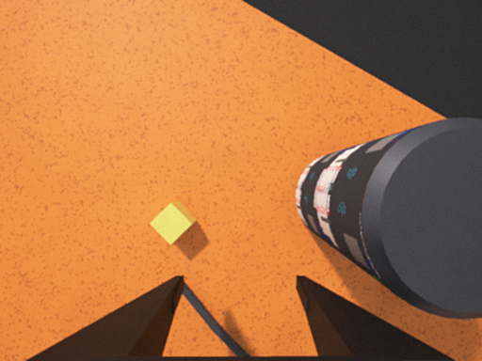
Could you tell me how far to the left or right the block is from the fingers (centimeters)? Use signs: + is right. -4.6
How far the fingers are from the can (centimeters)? 10.5
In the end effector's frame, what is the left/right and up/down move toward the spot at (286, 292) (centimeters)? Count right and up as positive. (+3.5, -3.1)
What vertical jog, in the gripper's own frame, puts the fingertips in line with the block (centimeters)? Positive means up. +2.7
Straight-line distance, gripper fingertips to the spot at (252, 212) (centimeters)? 5.9
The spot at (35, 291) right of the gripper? No.
